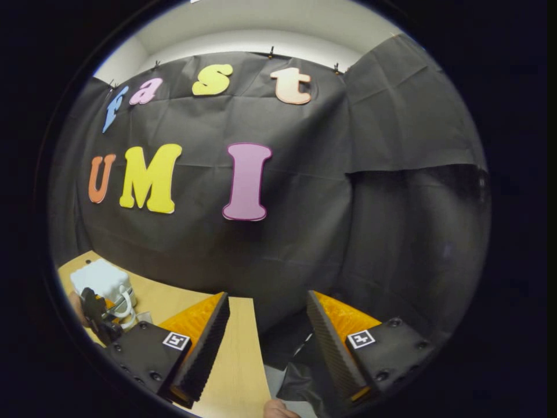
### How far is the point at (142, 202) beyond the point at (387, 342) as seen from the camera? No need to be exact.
596 mm.

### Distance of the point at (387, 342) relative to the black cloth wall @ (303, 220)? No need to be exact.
732 mm.

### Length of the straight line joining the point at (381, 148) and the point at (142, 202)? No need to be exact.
1005 mm.

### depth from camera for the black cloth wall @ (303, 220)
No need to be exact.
786 mm.

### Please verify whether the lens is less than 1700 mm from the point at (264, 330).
Yes.

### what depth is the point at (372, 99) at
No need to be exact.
655 mm.

